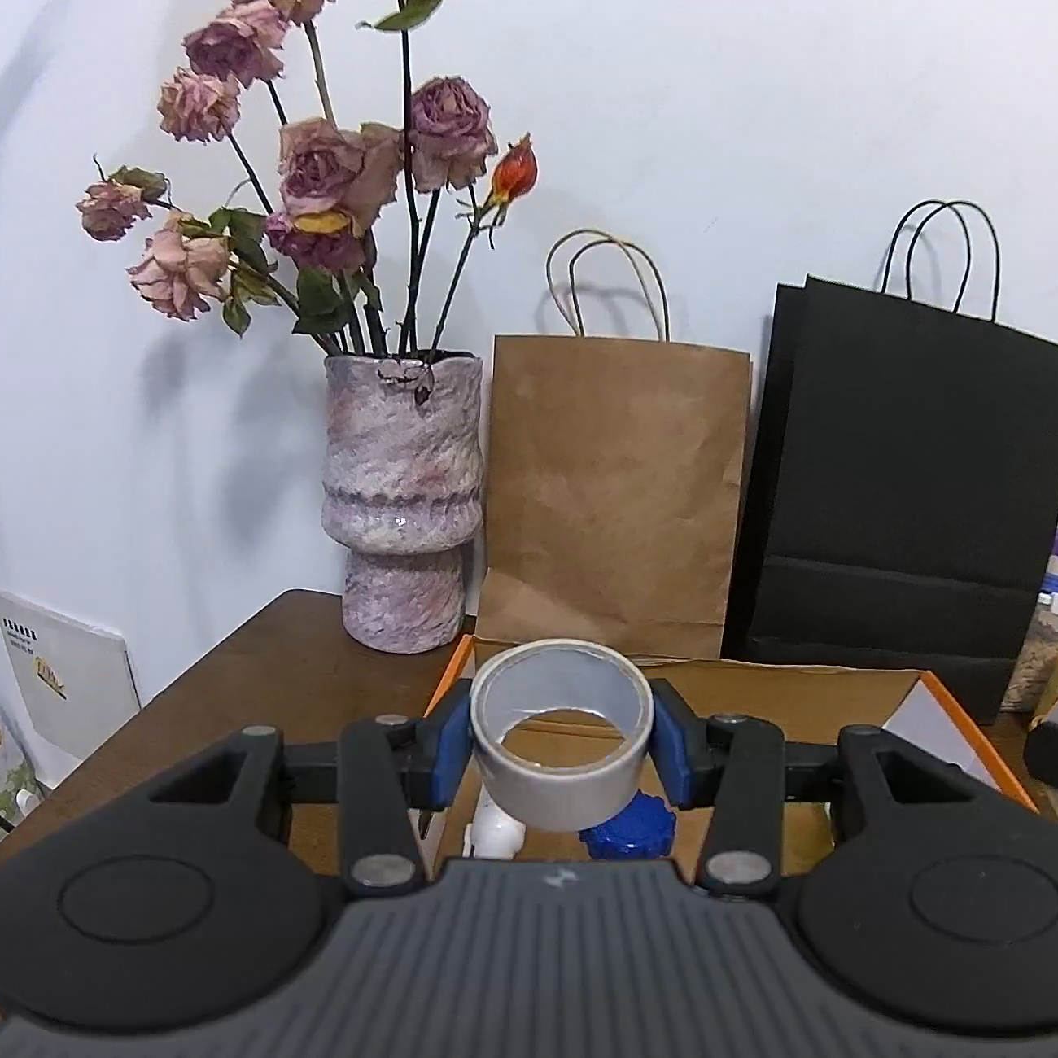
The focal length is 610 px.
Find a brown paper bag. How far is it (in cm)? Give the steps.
Pixel: (614, 496)
Edges: (489, 430), (741, 456)
Span in pixels = sqrt((741 - 489)^2 + (456 - 430)^2) = 253 px
Actual span: about 20.3 cm
Distance = focal length * actual span / span in pixels = 610 * 20.3 / 253 = 48.9 cm
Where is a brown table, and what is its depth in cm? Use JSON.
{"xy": [273, 666], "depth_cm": 44.8}
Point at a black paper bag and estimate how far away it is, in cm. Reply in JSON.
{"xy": [907, 496], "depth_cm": 39.0}
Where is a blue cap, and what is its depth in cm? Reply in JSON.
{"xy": [632, 834], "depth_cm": 30.0}
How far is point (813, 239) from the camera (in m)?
0.440
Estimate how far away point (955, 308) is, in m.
0.429
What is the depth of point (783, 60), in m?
0.385
